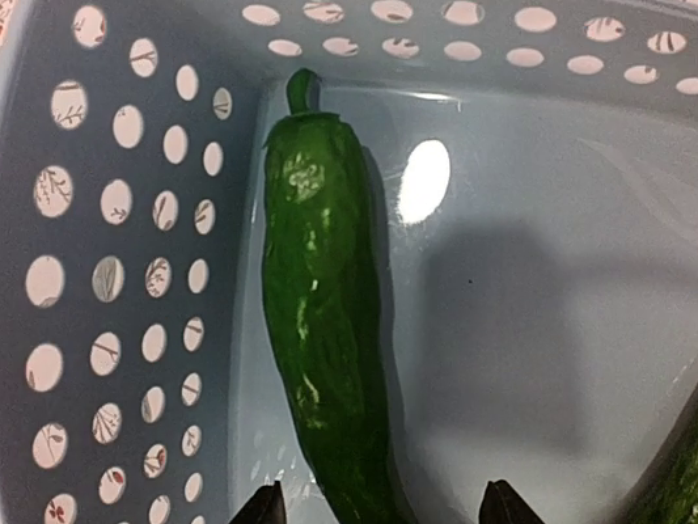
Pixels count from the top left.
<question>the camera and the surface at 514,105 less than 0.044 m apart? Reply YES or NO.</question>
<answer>NO</answer>
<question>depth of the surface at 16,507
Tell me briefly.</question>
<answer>Around 0.055 m.</answer>
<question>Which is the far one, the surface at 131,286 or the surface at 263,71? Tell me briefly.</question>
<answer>The more distant is the surface at 263,71.</answer>
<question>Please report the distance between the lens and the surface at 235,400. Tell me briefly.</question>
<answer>The surface at 235,400 sits about 0.130 m away.</answer>
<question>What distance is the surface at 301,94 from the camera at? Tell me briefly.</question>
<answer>0.117 m or so.</answer>
